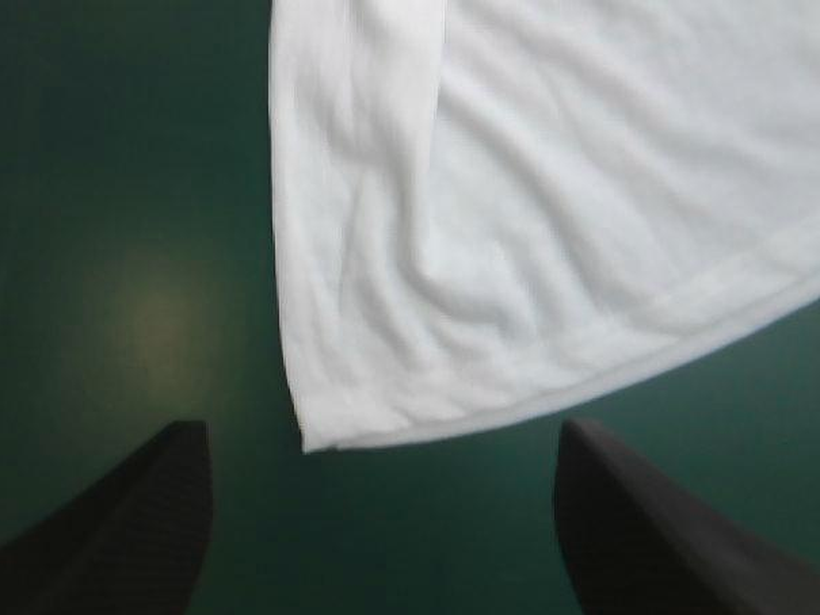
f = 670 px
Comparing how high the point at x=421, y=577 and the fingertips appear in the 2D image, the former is lower.
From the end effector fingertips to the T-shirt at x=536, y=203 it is 6.3 inches.
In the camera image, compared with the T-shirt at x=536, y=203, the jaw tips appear lower.
